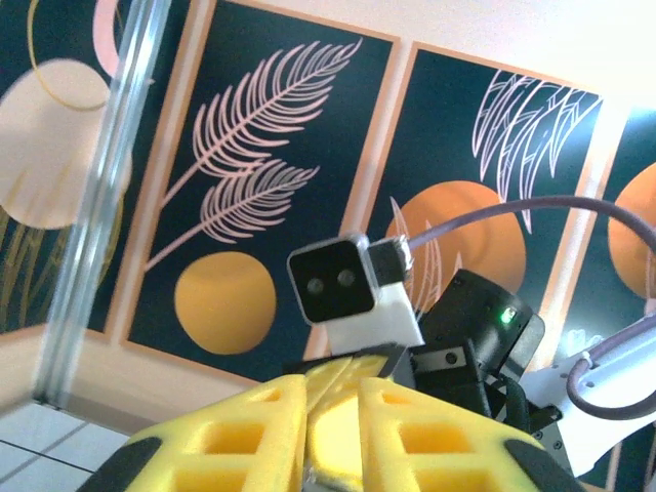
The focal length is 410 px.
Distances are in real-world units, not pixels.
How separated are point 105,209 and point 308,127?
14.70 inches

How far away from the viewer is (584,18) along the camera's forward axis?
0.65 meters

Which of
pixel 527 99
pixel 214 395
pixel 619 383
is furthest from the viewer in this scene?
pixel 214 395

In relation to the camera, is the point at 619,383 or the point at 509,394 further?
the point at 619,383

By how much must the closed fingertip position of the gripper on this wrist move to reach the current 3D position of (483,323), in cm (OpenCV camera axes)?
(9.8, 1.3, 16.2)

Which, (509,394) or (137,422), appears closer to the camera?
(509,394)

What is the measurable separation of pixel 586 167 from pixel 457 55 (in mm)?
277

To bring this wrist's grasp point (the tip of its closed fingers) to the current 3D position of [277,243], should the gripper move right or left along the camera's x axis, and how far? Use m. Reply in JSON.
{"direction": "left", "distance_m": 0.084}

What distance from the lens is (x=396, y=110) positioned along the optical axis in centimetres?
66.6

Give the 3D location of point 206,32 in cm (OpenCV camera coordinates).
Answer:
(-20.3, -36.6, 68.2)

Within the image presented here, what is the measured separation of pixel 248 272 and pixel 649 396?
0.55m

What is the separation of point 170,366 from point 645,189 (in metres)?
0.84

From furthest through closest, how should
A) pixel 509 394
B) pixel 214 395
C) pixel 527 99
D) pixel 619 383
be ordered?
pixel 214 395 → pixel 527 99 → pixel 619 383 → pixel 509 394

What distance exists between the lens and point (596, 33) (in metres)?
0.64

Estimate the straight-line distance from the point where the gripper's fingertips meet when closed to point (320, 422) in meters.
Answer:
0.04

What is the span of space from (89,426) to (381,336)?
0.60 metres

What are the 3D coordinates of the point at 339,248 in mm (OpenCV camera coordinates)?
(7, 0, 214)

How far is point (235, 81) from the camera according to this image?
682 millimetres

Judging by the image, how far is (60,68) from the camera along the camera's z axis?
553 mm

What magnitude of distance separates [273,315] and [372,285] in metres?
0.50

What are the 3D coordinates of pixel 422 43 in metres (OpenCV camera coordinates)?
(0.159, -0.336, 0.660)

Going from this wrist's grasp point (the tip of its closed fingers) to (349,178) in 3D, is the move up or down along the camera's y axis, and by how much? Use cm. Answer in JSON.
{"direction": "up", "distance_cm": 15.0}

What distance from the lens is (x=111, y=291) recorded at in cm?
70.8

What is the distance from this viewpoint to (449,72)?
659mm

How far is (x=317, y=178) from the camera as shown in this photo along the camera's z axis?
679 millimetres

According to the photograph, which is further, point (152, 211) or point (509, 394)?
point (152, 211)

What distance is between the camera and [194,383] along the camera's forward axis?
702mm
